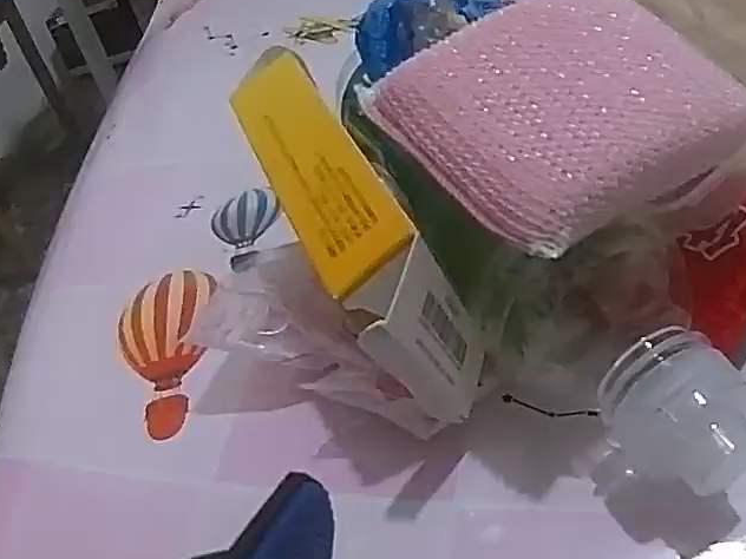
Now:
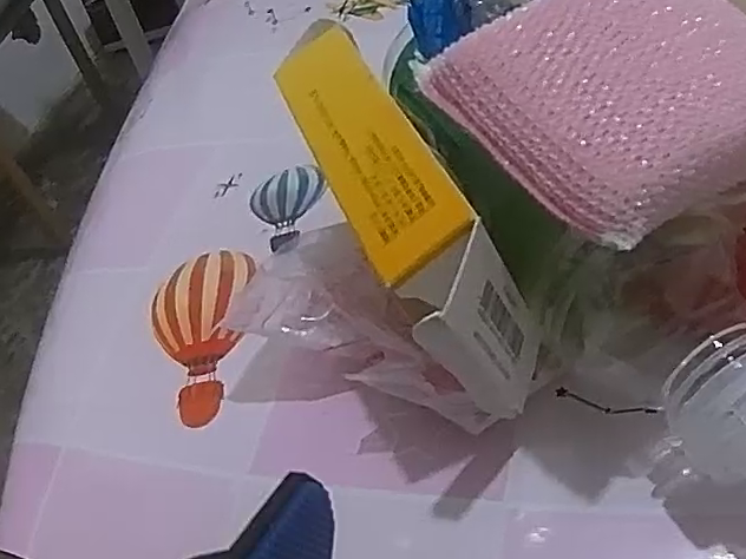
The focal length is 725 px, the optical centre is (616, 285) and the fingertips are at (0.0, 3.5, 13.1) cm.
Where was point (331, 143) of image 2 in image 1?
[283, 164]
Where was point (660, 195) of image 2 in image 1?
[584, 205]
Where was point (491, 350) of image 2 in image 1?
[435, 358]
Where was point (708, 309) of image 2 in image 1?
[640, 313]
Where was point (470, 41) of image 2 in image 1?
[410, 65]
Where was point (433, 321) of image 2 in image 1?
[376, 329]
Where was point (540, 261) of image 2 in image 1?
[480, 272]
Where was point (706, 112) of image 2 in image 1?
[630, 126]
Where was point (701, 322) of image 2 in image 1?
[633, 326]
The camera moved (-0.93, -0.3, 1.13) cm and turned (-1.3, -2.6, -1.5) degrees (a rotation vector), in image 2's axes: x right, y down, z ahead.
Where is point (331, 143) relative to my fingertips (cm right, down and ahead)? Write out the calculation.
Match in image 1: (283, 164)
Lens distortion: too large to triangulate
Depth ~ 20.4 cm
Right of the camera ~ -8.6 cm
Down from the camera ~ -4.3 cm
From the fingertips = (right, down, depth) - fingertips = (-8.6, -4.3, 20.4) - (0.0, 3.5, 13.1) = (-8.6, -7.8, 7.3) cm
Is that point where the fingertips would close? no
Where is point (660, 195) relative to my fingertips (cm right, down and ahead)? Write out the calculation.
Match in image 1: (584, 205)
Lens distortion: small
Without the rotation = (584, 205) rotated by (1.3, 2.6, 1.5) degrees = (619, 188)
Parallax in x = 619 - 660 = -41 px
Pixels from centre = 619 - 616 = 3 px
Depth = (focal length * move right - pixels from centre * move ahead) / parallax = (725 * (-0.93) - 3 * 1.13) / (-41) = (-674.25 - 3.39) / (-41) = -677.64 / (-41) = 16.5 cm
Right of the camera = (x - centre x) * depth / focal length = (660 - 616) * 16.5 / 725 = 1.0 cm
Down from the camera = (y - centre y) * depth / focal length = (195 - 285) * 16.5 / 725 = -2.0 cm
From the fingertips = (right, down, depth) - fingertips = (1.0, -2.0, 16.5) - (0.0, 3.5, 13.1) = (1.0, -5.5, 3.4) cm
Is that point where the fingertips would close? no
